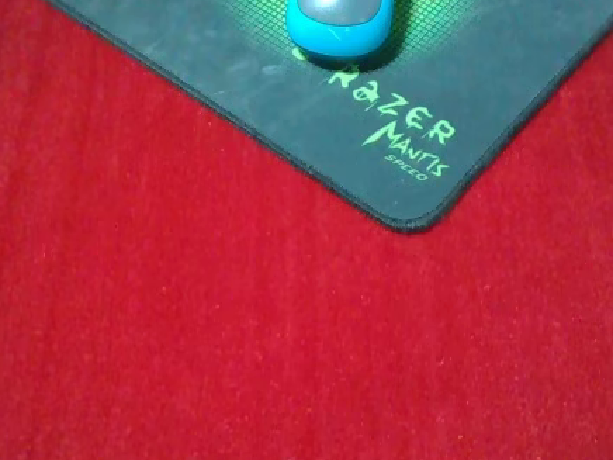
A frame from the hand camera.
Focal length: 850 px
[request] Which is further into the scene, the spot at pixel <152, 131> or the spot at pixel <40, 388>?
A. the spot at pixel <40, 388>
B. the spot at pixel <152, 131>
[reply] B
[request] Could you estimate how far the spot at pixel <311, 418> is from the camera?
A. 7.9 inches
B. 13.8 inches
[reply] B
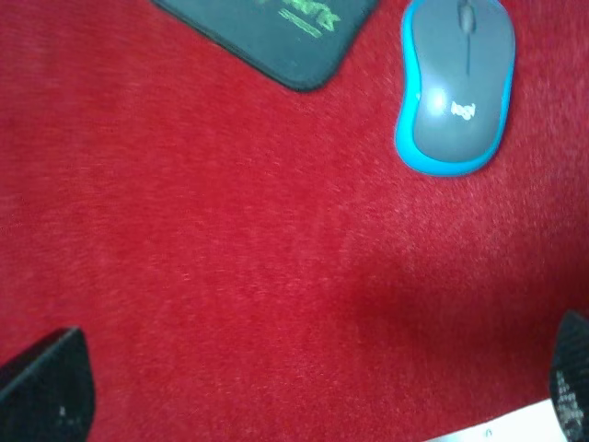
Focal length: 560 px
[request] Could you estimate how far the spot at pixel <431, 87> is from the camera?
A. 5.7 inches
B. 10.6 inches
C. 3.1 inches
D. 1.6 inches
[reply] B
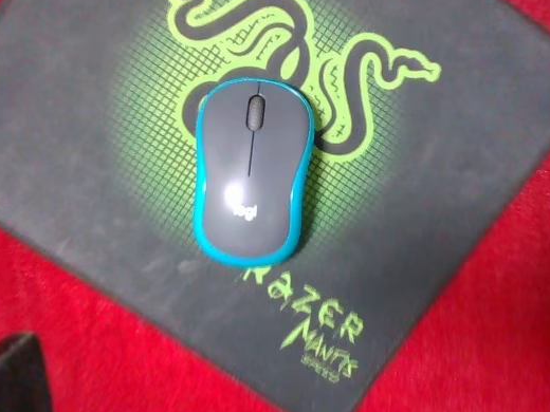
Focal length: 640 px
[request] Could you estimate how far the spot at pixel <349, 161> is from the camera?
A. 13.3 inches
B. 34.2 inches
C. 21.3 inches
D. 54.7 inches
[reply] A
